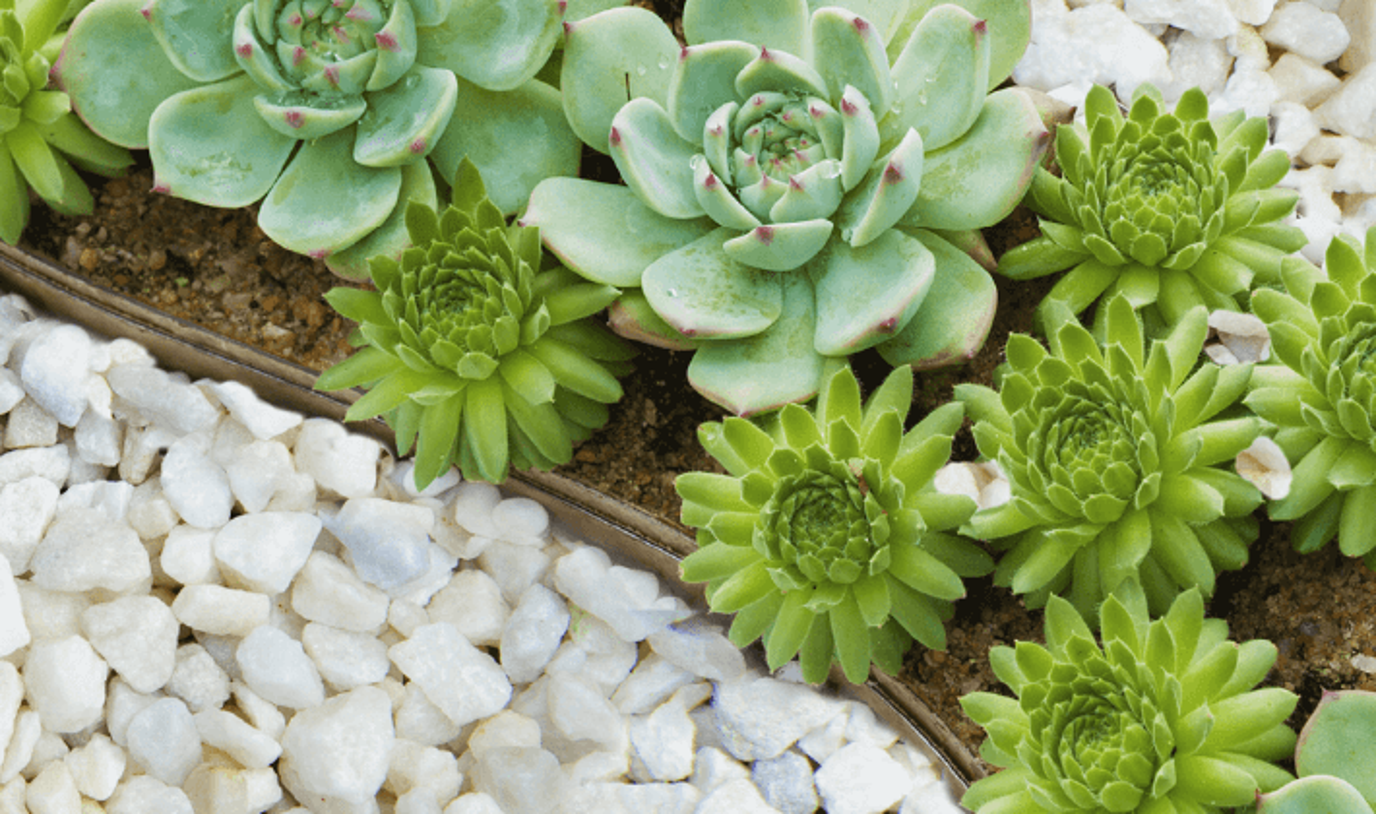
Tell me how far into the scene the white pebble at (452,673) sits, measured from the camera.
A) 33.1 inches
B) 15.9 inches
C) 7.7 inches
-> B)
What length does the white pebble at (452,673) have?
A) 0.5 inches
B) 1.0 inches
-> B)
